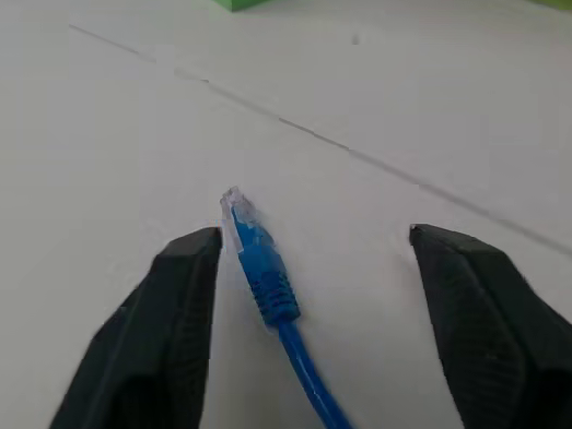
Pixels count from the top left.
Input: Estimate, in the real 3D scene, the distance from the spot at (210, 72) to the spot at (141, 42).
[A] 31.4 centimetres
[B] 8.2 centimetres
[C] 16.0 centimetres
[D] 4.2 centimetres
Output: D
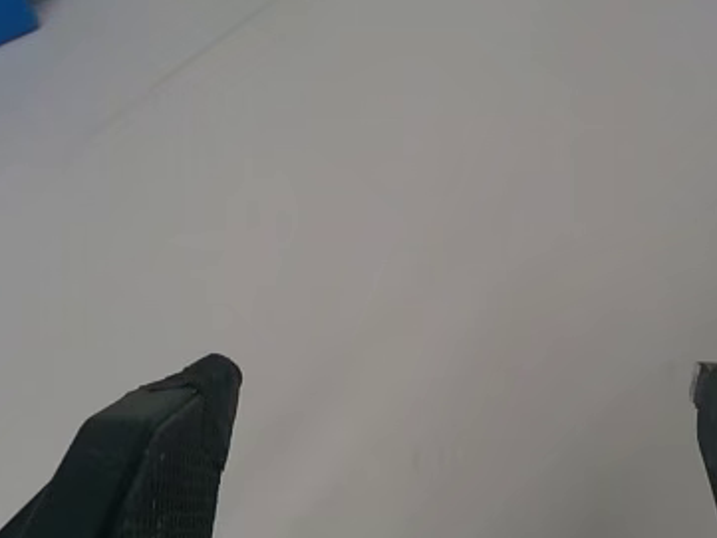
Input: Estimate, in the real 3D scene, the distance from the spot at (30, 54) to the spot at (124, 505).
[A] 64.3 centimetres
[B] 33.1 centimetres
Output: B
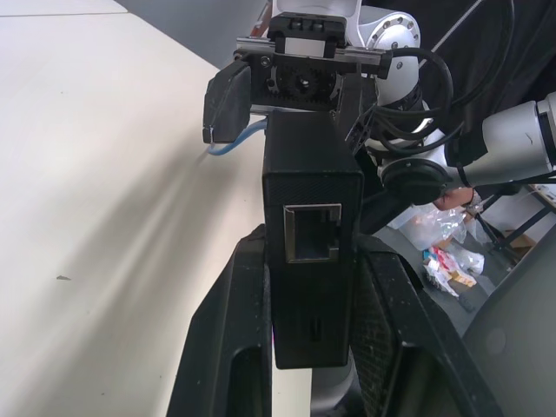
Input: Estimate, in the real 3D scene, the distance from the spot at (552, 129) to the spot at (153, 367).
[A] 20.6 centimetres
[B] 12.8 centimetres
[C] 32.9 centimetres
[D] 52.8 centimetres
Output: C
